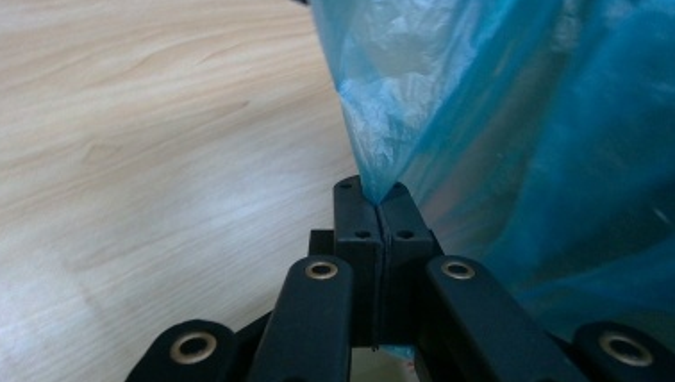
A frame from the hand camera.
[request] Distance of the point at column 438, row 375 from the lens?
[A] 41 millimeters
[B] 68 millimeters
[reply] [B]
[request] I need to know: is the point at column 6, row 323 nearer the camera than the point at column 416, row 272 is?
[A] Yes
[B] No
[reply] [B]
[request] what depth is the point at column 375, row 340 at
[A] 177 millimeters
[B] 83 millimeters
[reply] [B]
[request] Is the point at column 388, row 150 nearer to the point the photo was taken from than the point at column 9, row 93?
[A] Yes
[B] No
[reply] [A]
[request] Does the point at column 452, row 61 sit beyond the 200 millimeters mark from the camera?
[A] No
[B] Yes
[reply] [A]
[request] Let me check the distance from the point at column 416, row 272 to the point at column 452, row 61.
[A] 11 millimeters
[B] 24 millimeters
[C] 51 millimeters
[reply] [C]
